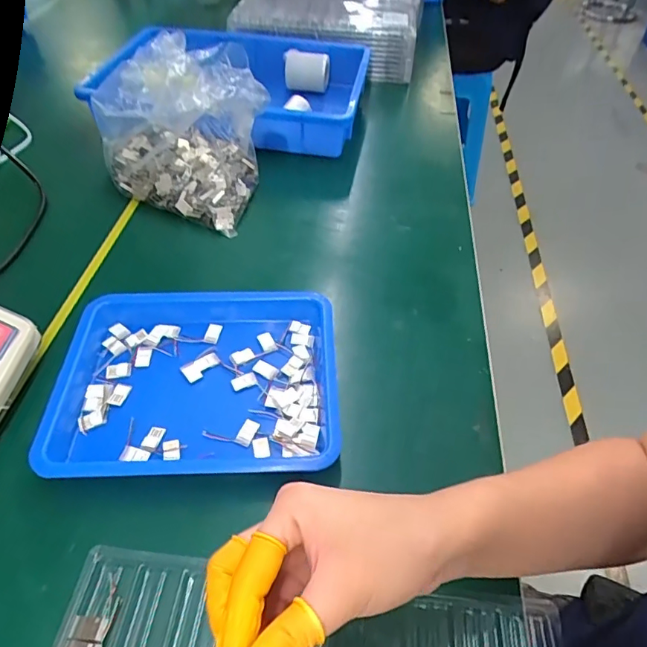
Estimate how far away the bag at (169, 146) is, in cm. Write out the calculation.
Edges: (179, 30), (179, 214)
Actual span ≈ 20.7 cm
Span in the image = 214 − 30 = 184 px
Focal length ≈ 490 px
Depth = focal length × actual span / span in the image = 490 × 20.7 / 184 = 55.1 cm
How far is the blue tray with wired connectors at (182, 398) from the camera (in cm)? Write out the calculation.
Edges: (29, 448), (341, 440)
Actual span ≈ 25.1 cm
Span in the image = √((341 − 29)² + (448 − 440)²) = 312 px
Depth = focal length × actual span / span in the image = 490 × 25.1 / 312 = 39.4 cm
